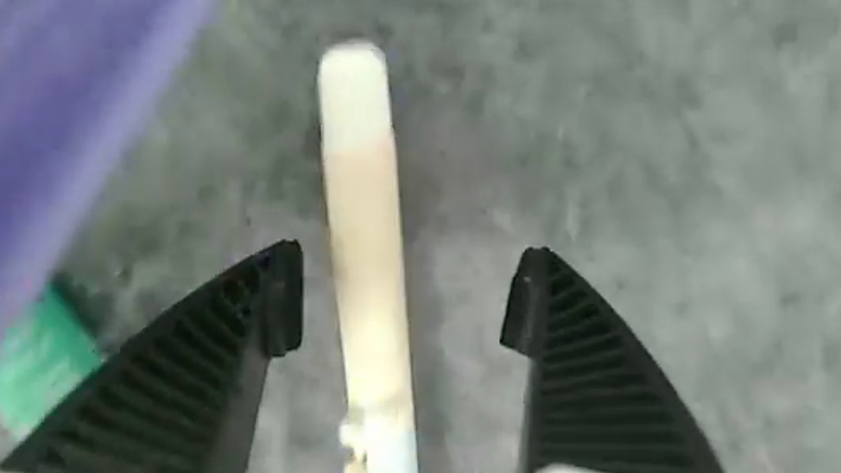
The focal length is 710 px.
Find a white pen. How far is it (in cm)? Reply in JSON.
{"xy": [364, 230], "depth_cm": 12.4}
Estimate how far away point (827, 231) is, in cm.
13.2
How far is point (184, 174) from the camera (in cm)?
12.8
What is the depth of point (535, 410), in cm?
9.0
